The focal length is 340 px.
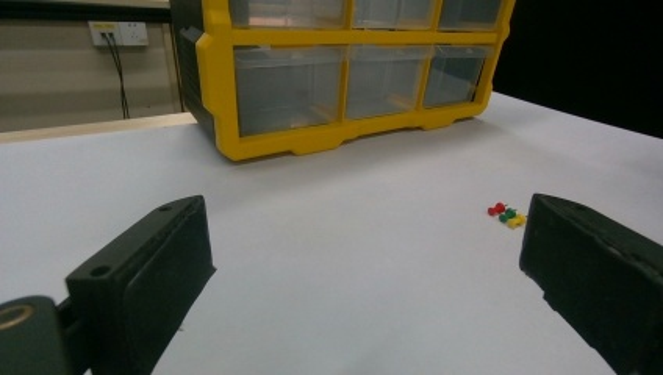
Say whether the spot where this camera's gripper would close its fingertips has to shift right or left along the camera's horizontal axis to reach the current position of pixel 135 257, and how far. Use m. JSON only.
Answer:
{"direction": "left", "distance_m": 0.047}

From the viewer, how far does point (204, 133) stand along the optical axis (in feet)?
1.233

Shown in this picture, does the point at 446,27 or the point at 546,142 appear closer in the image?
the point at 446,27

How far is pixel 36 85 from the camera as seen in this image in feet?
3.587

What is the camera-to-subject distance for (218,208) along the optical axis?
260 mm

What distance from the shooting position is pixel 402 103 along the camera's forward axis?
16.53 inches

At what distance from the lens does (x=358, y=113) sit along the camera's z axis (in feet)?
1.270

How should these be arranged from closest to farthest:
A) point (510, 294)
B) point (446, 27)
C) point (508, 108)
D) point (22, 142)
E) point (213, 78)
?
point (510, 294) < point (213, 78) < point (22, 142) < point (446, 27) < point (508, 108)

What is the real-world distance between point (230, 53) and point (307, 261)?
0.175 metres

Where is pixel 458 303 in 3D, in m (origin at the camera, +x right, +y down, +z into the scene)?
(0.076, 0.069, 0.201)

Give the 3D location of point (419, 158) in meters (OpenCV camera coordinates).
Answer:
(0.096, -0.031, 0.370)

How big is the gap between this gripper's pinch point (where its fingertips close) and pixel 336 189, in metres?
0.184

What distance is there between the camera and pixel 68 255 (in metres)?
0.206

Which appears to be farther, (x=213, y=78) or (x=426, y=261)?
(x=213, y=78)

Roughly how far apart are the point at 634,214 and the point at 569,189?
2.09 inches

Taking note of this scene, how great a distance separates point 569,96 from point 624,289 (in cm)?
86.8

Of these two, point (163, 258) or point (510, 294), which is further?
point (510, 294)

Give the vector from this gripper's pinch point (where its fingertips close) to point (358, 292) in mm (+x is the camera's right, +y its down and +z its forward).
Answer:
(7, 55, 88)

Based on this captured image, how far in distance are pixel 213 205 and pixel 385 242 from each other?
134 millimetres

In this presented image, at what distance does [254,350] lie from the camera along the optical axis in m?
0.164

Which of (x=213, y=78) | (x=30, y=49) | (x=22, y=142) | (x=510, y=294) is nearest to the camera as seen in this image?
(x=510, y=294)

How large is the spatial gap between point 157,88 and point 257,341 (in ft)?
4.493

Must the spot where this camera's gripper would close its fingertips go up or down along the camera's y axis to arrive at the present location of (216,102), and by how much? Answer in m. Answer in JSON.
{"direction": "up", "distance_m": 0.078}

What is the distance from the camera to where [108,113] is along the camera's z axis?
1.240m

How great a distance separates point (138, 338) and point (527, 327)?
0.662ft

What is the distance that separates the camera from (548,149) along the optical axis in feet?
1.405

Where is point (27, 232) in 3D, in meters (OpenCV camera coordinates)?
(-0.200, 0.029, 0.221)
